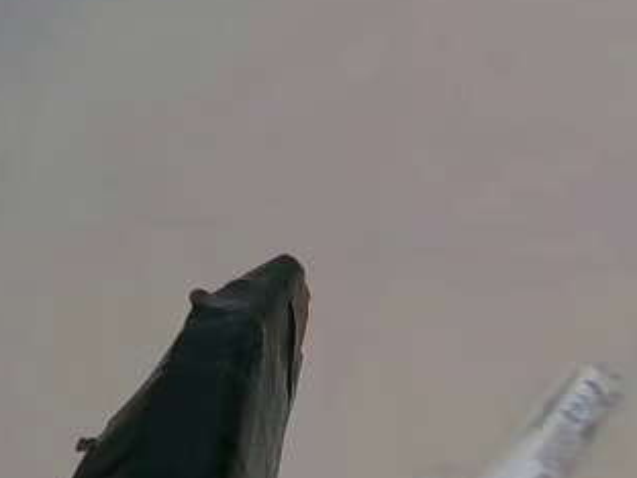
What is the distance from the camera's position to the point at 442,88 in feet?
1.828

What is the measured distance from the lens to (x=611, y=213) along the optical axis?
1.517 feet

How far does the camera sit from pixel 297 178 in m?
0.534

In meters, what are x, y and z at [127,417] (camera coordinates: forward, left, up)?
(0.076, 0.016, -0.016)

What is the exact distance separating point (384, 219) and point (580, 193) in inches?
4.64

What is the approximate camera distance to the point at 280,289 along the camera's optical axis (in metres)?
0.095

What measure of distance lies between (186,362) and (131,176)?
1.654 ft

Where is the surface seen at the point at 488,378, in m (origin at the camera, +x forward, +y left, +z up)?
(0.417, -0.087, -0.071)

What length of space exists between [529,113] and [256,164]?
182mm

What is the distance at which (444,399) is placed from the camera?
41.6 centimetres

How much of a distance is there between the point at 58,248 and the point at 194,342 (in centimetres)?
48.4

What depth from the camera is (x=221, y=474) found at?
2.68 inches

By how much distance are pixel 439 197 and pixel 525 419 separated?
0.154 meters

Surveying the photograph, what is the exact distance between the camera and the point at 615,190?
0.471 metres

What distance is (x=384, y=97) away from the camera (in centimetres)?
56.4

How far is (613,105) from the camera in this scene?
513mm

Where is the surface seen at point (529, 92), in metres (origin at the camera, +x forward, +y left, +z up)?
(0.536, -0.141, 0.097)

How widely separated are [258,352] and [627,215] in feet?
1.380
